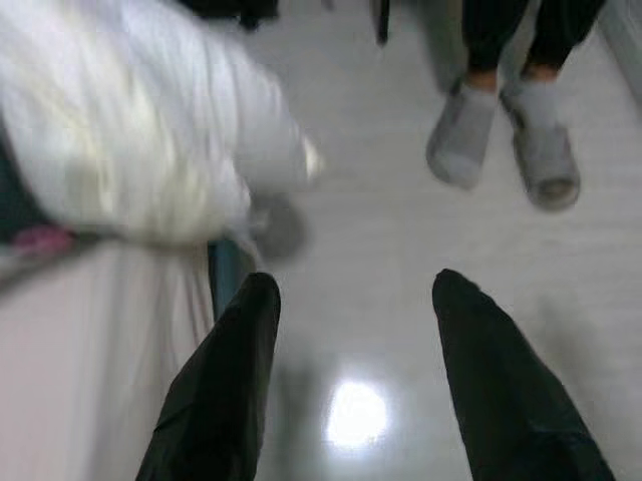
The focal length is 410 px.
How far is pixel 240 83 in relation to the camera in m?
0.300

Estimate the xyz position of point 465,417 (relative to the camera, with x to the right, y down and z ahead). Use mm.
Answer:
(28, 35, 80)

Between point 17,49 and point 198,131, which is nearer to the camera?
point 17,49

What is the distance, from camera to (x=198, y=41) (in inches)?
11.36

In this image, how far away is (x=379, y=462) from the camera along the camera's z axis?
64.8cm

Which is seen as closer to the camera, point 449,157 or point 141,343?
point 141,343

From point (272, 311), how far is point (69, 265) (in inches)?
9.84

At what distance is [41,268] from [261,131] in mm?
182

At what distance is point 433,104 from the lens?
0.873 m

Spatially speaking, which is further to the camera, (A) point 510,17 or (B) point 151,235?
(A) point 510,17

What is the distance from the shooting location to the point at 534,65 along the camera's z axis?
79.0cm

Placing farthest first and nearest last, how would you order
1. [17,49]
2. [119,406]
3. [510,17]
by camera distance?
[510,17]
[119,406]
[17,49]

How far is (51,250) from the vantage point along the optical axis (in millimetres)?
274

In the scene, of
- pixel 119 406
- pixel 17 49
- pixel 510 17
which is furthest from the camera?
pixel 510 17

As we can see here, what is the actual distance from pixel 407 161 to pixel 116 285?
662mm

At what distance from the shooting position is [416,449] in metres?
0.653

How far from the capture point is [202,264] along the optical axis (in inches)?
16.31

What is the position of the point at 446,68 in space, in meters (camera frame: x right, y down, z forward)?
(0.271, -0.377, 0.900)

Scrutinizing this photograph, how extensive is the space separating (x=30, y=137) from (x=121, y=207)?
60 millimetres

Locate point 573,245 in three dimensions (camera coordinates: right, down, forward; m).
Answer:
(0.476, 0.012, 0.776)

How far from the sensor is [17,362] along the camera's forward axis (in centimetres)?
26.0

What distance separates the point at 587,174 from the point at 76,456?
0.924 meters

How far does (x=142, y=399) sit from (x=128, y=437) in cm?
2.6
